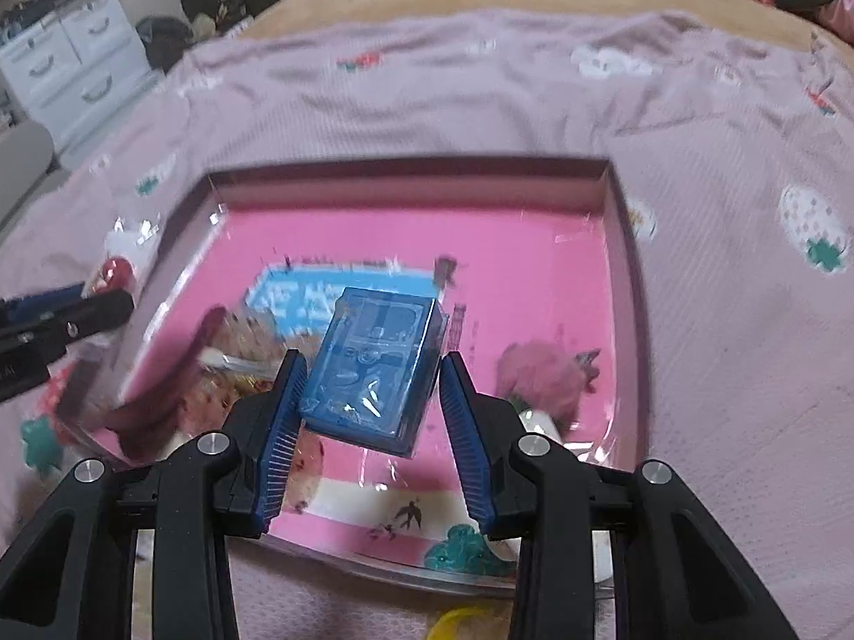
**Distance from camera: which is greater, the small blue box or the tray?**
The tray.

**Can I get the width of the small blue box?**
Roughly 31 mm.

